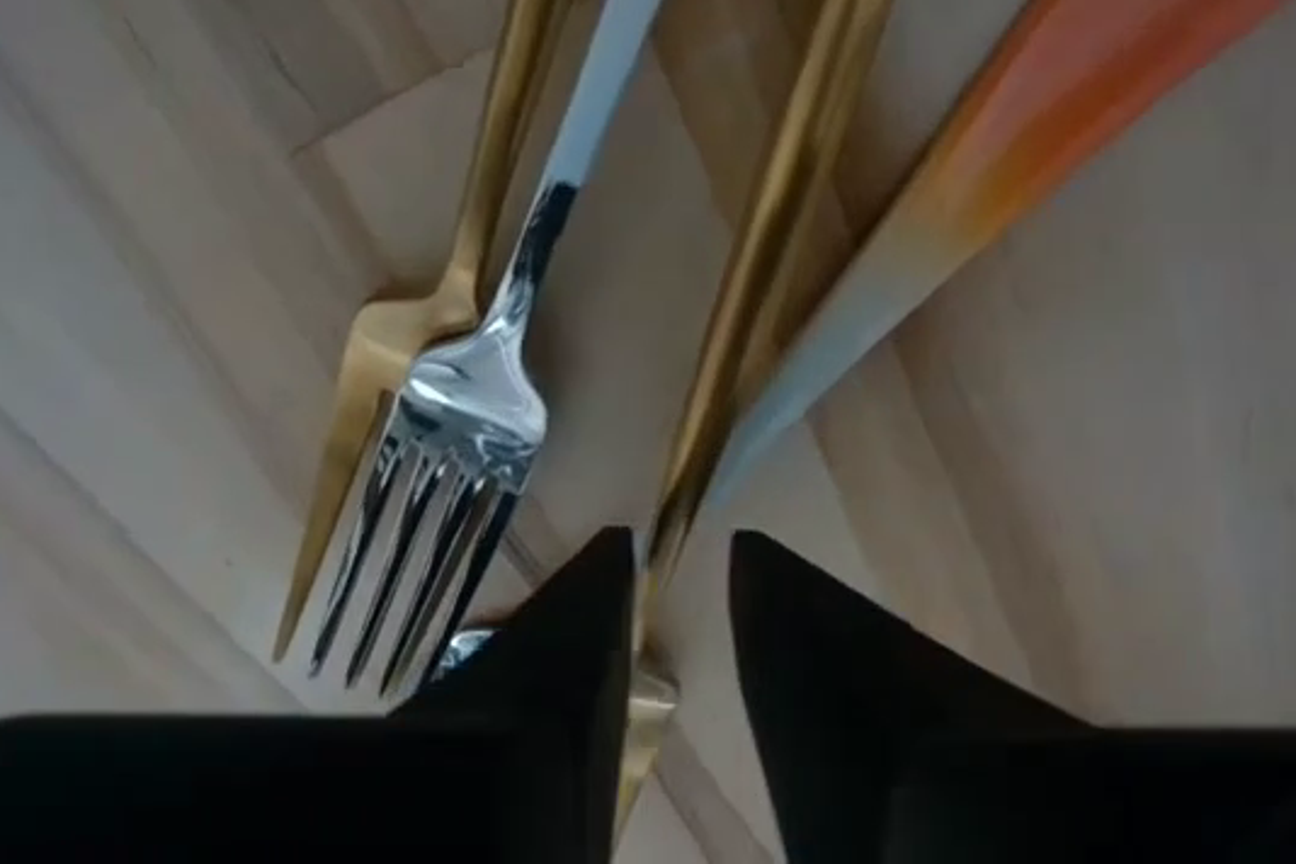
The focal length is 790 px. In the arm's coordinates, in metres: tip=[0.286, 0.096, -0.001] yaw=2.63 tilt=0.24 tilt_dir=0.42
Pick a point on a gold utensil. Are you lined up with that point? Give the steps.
Gold utensil: at (401, 326)
Going straight down, the gripper lands at: (701, 521)
Gap right in the image ≈ -0.040 m
Gap up in the image ≈ 0.031 m
Image right, in the arm's axes = (cos(yaw), sin(yaw)) = (cos(2.63), sin(2.63)) = (-0.872, 0.490)
Image up, in the arm's axes = (-sin(yaw), cos(yaw)) = (-0.490, -0.872)
Move = gap right × image right + gap up × image up = -0.040 × (-0.872, 0.490) + 0.031 × (-0.490, -0.872) = (0.020, -0.047) m
Target = tip + move = (0.286, 0.096) + (0.020, -0.047) = (0.306, 0.049) m
Distance to move = √(0.020² + (-0.047)²) = 0.051 m
Lined up (within 0.02 m)? 0.051 ≥ 0.02, so no
